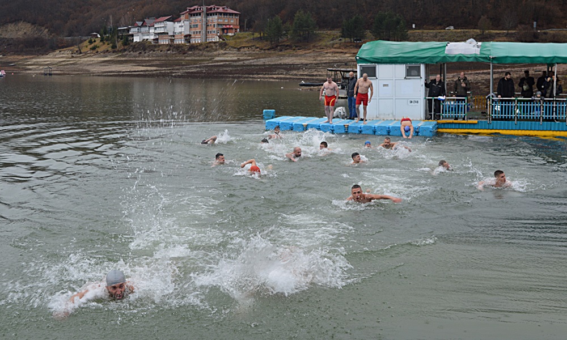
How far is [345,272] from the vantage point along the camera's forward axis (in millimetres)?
9211

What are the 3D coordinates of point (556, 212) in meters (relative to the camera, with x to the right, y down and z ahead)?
(5.80, 0.90, 11.97)

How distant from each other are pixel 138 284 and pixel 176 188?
5995 mm

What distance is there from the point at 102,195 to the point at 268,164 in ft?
16.9

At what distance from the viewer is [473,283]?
28.7 ft

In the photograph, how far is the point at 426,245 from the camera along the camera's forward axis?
1036 centimetres

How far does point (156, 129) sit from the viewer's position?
25.3 metres

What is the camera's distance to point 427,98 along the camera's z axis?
75.9 ft

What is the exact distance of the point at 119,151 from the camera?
19.9 meters

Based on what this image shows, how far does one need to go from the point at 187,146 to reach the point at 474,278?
44.5ft

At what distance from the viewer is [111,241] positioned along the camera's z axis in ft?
35.3

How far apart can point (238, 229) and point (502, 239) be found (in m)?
5.05

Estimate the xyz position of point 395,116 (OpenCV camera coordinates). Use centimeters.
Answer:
(470, -225, 2364)

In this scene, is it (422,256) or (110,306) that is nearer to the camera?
(110,306)

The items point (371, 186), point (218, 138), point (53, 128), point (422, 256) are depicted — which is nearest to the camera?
point (422, 256)

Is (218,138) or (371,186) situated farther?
(218,138)

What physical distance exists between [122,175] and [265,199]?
4918 millimetres

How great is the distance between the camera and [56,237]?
1100cm

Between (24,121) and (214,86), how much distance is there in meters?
26.2

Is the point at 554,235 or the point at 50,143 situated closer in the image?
the point at 554,235

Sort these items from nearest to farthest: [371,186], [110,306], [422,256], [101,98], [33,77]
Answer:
[110,306] < [422,256] < [371,186] < [101,98] < [33,77]

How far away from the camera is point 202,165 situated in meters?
17.2

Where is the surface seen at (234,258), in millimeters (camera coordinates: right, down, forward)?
(-852, 1542, 9797)
